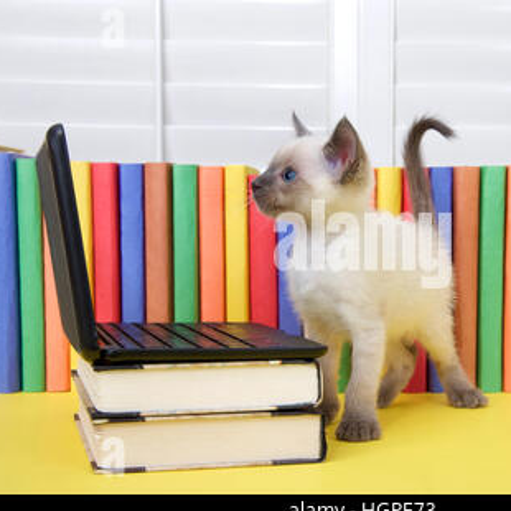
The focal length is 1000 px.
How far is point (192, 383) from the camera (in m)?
0.704
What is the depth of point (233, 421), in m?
0.710
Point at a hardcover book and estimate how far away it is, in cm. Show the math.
Location: (200, 440)
Opposite edges: (84, 440), (325, 440)
Span in the image = 325 - 84 = 241 px
Real span: about 17.0 cm
Distance from the camera = focal length * real span / span in the image = 1000 * 17.0 / 241 = 70.5 cm
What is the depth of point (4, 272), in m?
0.891
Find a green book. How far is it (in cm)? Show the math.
Location: (30, 277)
Opposite edges: (27, 159), (33, 391)
Span in the image = sqrt((33 - 27)^2 + (391 - 159)^2) = 232 px
Real span: about 20.9 cm
Distance from the camera = focal length * real span / span in the image = 1000 * 20.9 / 232 = 90.1 cm
